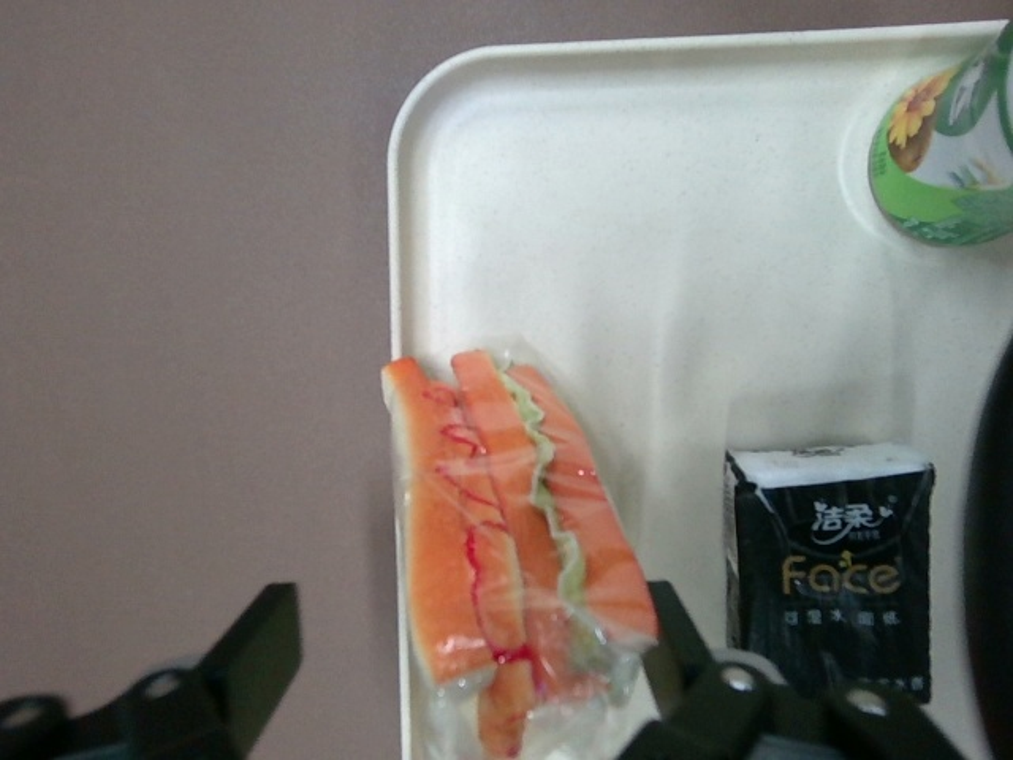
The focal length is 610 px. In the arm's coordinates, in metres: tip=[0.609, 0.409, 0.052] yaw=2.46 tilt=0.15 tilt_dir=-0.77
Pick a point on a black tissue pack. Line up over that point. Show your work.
Black tissue pack: pixel (831, 561)
Going straight down, the gripper lands at: (475, 590)
Error right in the picture ≈ 0.095 m
Error up in the picture ≈ -0.001 m
Picture right, in the arm's axes = (cos(yaw), sin(yaw)) = (cos(2.46), sin(2.46)) = (-0.777, 0.630)
Picture up, in the arm's axes = (-sin(yaw), cos(yaw)) = (-0.630, -0.777)
Move = error right × picture right + error up × picture up = 0.095 × (-0.777, 0.630) + (-0.001) × (-0.630, -0.777) = (-0.073, 0.061) m
Goal = tip + move = (0.609, 0.409) + (-0.073, 0.061) = (0.536, 0.470) m
Length of the move = √((-0.073)² + 0.061²) = 0.095 m
Lined up before moving (within 0.02 m)? 0.095 ≥ 0.02, so no
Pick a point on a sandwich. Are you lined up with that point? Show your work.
Sandwich: pixel (507, 540)
Going straight down, the gripper lands at: (475, 590)
Error right in the picture ≈ 0.014 m
Error up in the picture ≈ 0.026 m
Picture right, in the arm's axes = (cos(yaw), sin(yaw)) = (cos(2.46), sin(2.46)) = (-0.777, 0.630)
Picture up, in the arm's axes = (-sin(yaw), cos(yaw)) = (-0.630, -0.777)
Move = error right × picture right + error up × picture up = 0.014 × (-0.777, 0.630) + 0.026 × (-0.630, -0.777) = (-0.027, -0.011) m
Goal = tip + move = (0.609, 0.409) + (-0.027, -0.011) = (0.582, 0.398) m
Length of the move = √((-0.027)² + (-0.011)²) = 0.029 m
Lined up (within 0.02 m)? 0.029 ≥ 0.02, so no
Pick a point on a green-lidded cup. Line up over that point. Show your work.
Green-lidded cup: pixel (950, 159)
Going straight down, the gripper lands at: (475, 590)
Error right in the picture ≈ 0.116 m
Error up in the picture ≈ 0.104 m
Picture right, in the arm's axes = (cos(yaw), sin(yaw)) = (cos(2.46), sin(2.46)) = (-0.777, 0.630)
Picture up, in the arm's axes = (-sin(yaw), cos(yaw)) = (-0.630, -0.777)
Move = error right × picture right + error up × picture up = 0.116 × (-0.777, 0.630) + 0.104 × (-0.630, -0.777) = (-0.156, -0.008) m
Goal = tip + move = (0.609, 0.409) + (-0.156, -0.008) = (0.453, 0.401) m
Length of the move = √((-0.156)² + (-0.008)²) = 0.156 m
Lined up before moving (within 0.02 m)? 0.156 ≥ 0.02, so no
